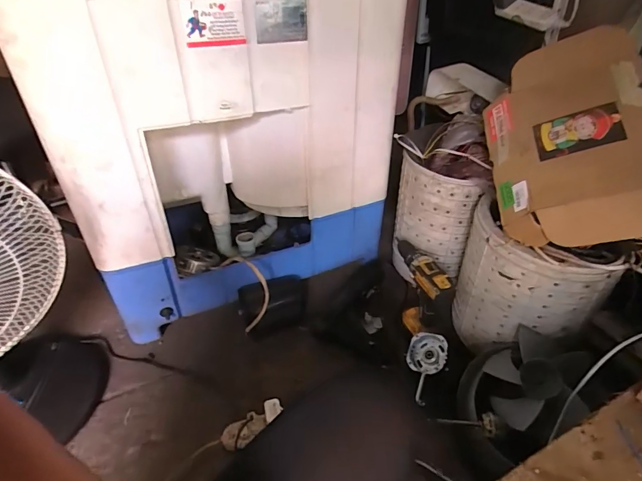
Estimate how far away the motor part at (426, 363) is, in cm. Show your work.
Opposite edges: (442, 335), (417, 403)
Actual size ≈ 15.2 cm
Size in the image = √((442 − 417)² + (403 − 335)²) = 72 px
Focal length ≈ 380 px
Distance = focal length × actual size ÷ size in the image = 380 × 15.2 ÷ 72 = 80.2 cm
